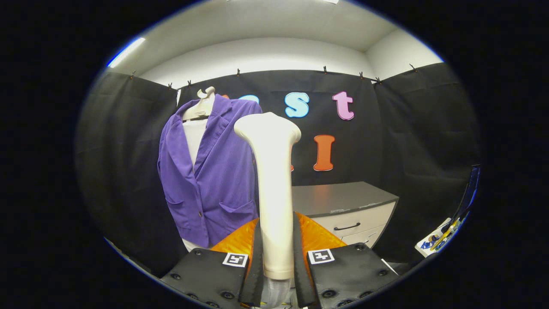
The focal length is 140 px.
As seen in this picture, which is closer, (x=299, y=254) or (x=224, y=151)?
(x=299, y=254)

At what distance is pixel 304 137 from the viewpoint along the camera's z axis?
1.064 meters

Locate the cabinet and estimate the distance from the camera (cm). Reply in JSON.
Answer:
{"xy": [343, 210], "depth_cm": 42.9}

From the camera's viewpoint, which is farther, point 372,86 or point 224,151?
point 372,86

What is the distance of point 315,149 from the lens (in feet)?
3.520

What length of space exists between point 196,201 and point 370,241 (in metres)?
0.824

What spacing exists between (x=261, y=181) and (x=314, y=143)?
996 mm

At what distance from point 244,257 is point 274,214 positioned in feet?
0.179

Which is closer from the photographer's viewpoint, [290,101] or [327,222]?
[327,222]

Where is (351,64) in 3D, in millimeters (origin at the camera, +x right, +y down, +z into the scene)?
(829, -1242, 1046)

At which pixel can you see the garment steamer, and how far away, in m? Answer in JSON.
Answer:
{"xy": [274, 189], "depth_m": 0.124}

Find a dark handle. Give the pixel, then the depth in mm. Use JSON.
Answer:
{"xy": [346, 226], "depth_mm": 445}

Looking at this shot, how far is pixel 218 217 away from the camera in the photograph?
1.338ft

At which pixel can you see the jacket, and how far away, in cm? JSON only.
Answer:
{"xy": [206, 171], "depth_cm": 41.2}

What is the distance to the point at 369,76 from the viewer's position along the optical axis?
103.9cm

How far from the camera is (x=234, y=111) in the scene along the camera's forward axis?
0.428 m

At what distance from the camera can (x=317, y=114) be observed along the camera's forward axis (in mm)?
1035

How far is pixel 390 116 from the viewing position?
905mm

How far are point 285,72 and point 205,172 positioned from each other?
116.9 centimetres

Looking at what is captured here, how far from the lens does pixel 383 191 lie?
53.8 centimetres

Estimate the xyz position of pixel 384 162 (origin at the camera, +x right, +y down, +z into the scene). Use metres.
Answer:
(0.948, 0.019, 0.998)

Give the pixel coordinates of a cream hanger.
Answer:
(201, 105)
